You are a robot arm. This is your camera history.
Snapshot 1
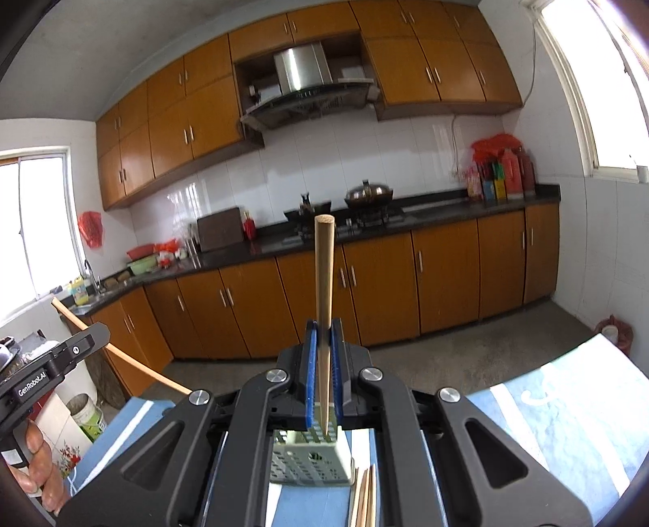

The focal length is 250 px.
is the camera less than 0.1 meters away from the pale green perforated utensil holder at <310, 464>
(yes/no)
no
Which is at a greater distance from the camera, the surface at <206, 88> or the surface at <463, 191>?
surface at <463, 191>
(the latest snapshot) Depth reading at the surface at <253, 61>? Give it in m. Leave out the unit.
1.29
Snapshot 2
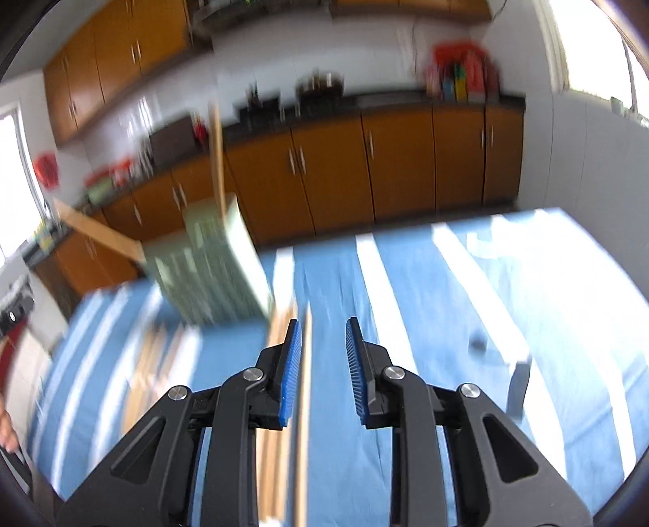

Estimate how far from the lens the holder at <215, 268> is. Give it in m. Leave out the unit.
0.25
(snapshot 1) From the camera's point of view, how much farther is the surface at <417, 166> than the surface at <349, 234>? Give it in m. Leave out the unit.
0.34
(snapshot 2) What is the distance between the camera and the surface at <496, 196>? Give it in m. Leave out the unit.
1.43
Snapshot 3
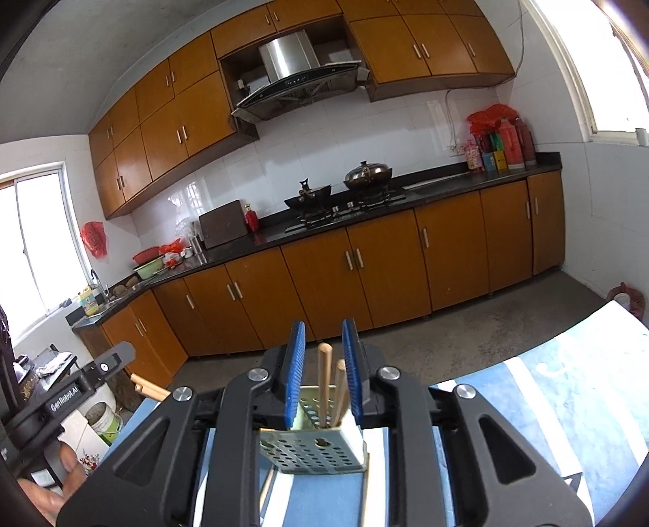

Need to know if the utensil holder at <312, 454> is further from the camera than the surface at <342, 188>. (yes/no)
no
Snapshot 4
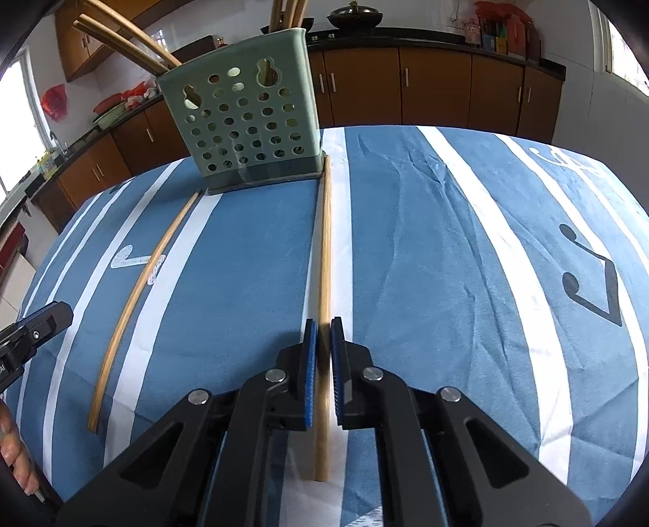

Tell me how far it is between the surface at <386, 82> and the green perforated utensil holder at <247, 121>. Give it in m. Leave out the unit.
1.21
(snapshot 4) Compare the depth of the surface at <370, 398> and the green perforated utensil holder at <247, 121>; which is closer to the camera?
surface at <370, 398>
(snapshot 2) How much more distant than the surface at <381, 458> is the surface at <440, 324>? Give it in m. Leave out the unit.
0.10
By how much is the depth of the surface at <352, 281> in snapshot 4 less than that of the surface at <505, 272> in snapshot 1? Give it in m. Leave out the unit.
1.13
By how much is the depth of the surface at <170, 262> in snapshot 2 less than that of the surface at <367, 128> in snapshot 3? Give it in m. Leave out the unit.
1.38
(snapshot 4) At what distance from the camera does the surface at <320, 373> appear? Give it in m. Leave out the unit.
0.11
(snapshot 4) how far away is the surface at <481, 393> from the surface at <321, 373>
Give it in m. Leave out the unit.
0.08
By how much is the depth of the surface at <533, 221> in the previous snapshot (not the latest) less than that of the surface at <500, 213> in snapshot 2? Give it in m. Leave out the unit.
0.30
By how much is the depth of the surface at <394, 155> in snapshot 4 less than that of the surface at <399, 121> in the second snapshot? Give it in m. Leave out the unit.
0.91
